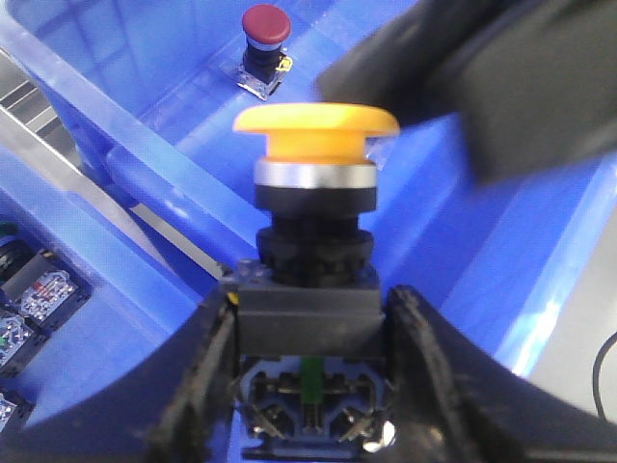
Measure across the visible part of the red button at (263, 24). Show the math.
Actual span ≈ 3.5 cm
Endpoints: (242, 24), (290, 24)
Apparent span = 290 - 242 = 48 px
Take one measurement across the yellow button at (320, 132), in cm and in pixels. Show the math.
Actual span ≈ 3.7 cm
Endpoints: (237, 130), (391, 135)
Apparent span = sqrt((391 - 237)^2 + (135 - 130)^2) = 154 px
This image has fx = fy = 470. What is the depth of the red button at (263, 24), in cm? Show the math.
Depth = focal length * actual span / apparent span = 470 * 3.5 / 48 = 34.3 cm
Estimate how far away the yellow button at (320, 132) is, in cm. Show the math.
Depth = focal length * actual span / apparent span = 470 * 3.7 / 154 = 11.3 cm
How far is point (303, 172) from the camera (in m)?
0.104
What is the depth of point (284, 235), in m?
0.109
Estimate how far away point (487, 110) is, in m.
0.129
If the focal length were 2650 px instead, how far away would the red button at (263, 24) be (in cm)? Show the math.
Depth = focal length * actual span / apparent span = 2650 * 3.5 / 48 = 193.2 cm
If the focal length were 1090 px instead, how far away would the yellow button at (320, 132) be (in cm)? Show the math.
Depth = focal length * actual span / apparent span = 1090 * 3.7 / 154 = 26.2 cm
